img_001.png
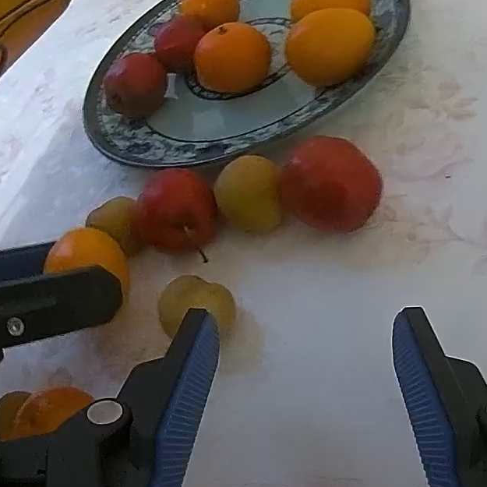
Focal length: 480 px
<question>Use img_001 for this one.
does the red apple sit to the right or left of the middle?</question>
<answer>right</answer>
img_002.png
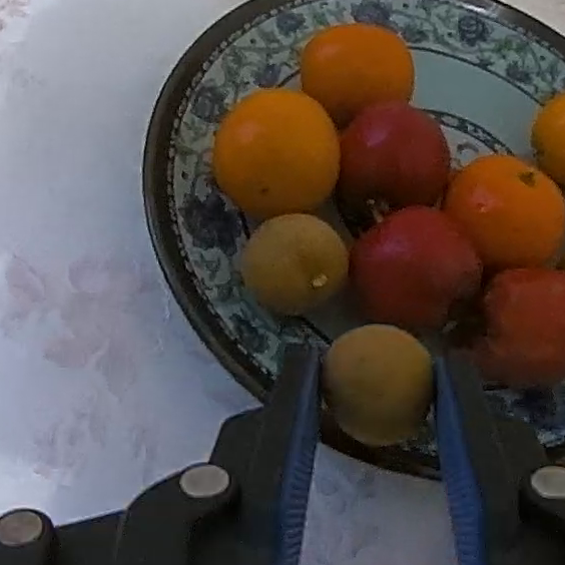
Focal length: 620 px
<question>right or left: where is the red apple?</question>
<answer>right</answer>
